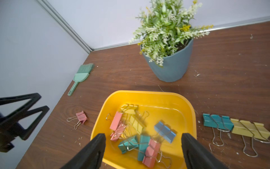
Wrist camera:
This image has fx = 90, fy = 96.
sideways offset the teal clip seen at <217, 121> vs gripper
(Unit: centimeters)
right 17 centimeters
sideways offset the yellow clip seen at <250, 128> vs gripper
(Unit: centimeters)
right 22 centimeters
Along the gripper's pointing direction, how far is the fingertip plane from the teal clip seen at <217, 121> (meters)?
approximately 0.09 meters
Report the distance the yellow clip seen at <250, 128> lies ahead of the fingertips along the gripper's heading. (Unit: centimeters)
approximately 7 centimeters
